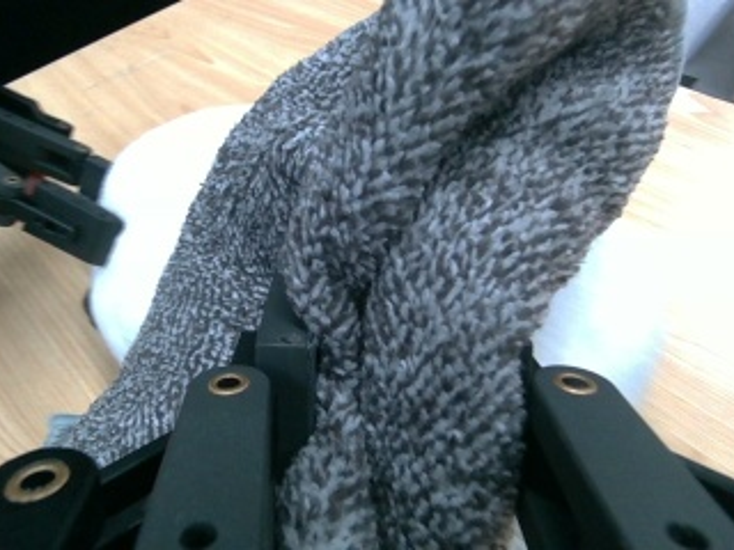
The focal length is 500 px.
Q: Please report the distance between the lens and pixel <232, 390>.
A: Around 2.7 inches.
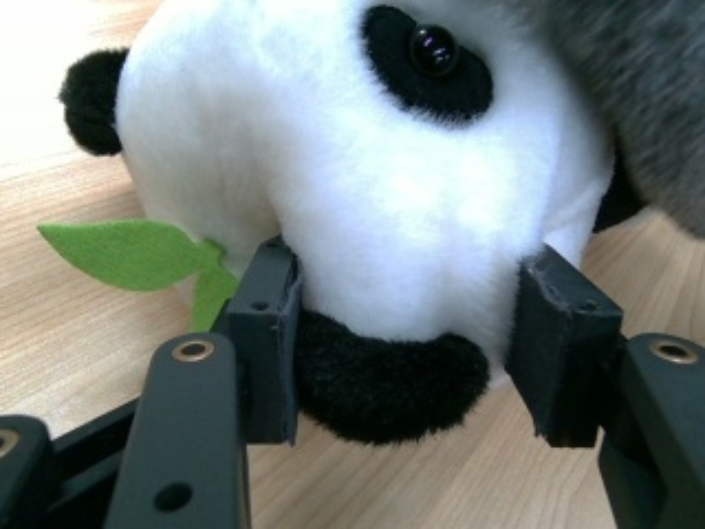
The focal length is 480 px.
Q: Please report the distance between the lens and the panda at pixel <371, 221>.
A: Around 3.3 inches.
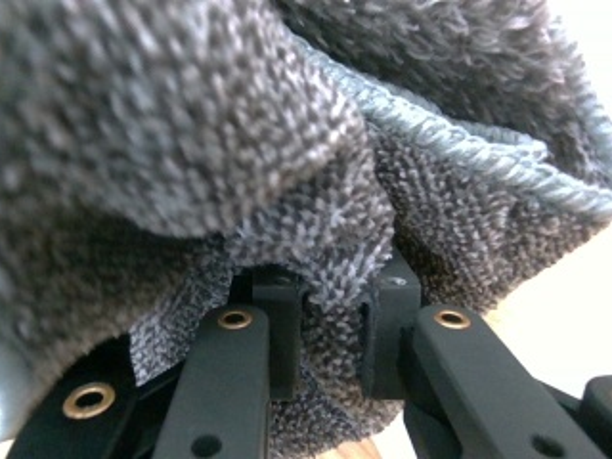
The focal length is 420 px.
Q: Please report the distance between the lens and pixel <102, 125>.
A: Around 2.0 inches.
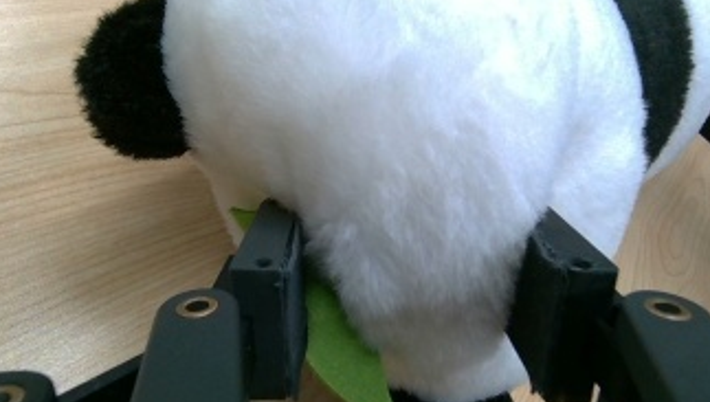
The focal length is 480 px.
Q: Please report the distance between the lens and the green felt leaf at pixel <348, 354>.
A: Around 3.5 inches.
